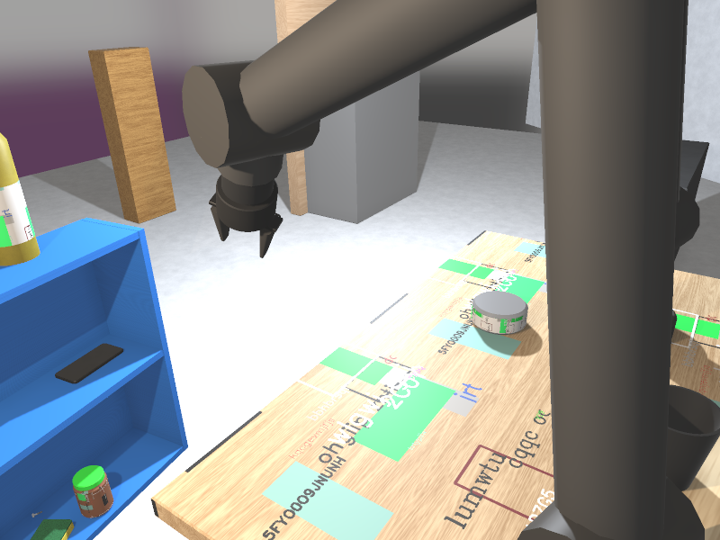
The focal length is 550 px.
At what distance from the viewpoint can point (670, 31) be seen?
27.1 centimetres

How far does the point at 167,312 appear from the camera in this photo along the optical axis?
2.229 m

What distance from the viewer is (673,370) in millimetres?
757

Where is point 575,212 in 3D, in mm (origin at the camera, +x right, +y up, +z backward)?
(119, 32, -307)

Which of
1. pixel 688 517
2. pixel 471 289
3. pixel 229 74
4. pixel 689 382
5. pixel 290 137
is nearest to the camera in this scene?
pixel 688 517

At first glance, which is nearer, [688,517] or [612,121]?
[612,121]

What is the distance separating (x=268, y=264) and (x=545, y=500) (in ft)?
7.117

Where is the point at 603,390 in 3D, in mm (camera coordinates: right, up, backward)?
(145, -72, -331)

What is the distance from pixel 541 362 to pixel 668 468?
0.789ft

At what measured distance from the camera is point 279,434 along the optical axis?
659 mm

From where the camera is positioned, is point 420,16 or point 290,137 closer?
point 420,16

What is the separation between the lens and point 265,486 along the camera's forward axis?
1.930 feet

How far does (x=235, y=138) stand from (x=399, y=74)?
173 mm

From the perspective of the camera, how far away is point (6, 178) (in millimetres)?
1046

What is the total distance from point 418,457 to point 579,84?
0.457m

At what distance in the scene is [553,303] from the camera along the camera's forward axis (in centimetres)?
34.2

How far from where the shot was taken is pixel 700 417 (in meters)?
0.577
